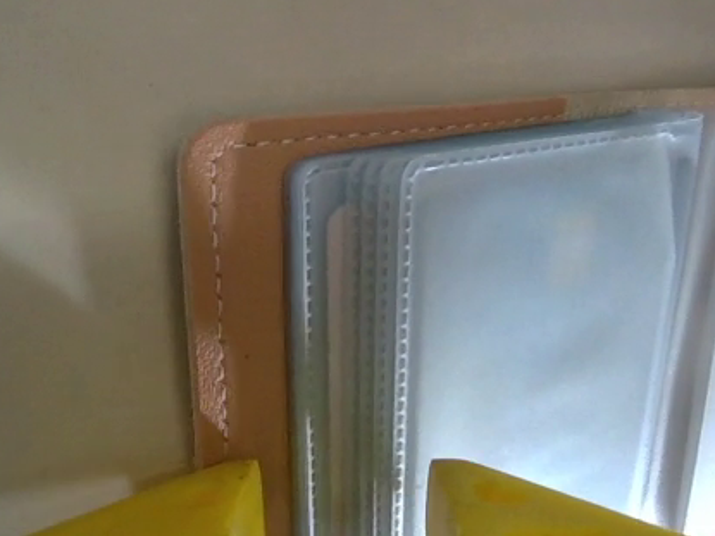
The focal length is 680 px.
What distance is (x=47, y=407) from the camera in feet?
0.261

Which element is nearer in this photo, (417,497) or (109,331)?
(109,331)

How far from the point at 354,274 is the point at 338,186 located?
0.039 ft

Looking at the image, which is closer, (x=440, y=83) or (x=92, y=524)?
(x=92, y=524)

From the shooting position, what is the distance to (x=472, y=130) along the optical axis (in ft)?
0.316

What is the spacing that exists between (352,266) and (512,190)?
0.025 m

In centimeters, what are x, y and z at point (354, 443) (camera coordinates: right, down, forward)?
(-0.1, 2.4, 9.5)

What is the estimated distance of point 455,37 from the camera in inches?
3.64

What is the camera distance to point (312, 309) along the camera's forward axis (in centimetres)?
8.7

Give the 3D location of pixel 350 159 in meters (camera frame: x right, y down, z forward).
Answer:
(-0.001, -0.014, 0.085)

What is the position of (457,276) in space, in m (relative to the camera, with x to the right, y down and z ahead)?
(0.013, 0.001, 0.092)

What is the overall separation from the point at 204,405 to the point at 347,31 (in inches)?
2.00

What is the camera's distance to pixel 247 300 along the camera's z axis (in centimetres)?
8.4

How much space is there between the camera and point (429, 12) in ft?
0.293

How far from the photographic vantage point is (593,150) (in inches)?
3.99

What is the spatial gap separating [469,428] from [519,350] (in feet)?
0.045

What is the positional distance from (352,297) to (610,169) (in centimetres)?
4.6

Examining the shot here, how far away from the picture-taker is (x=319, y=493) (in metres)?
0.097

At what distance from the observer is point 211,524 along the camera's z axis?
7.3 cm
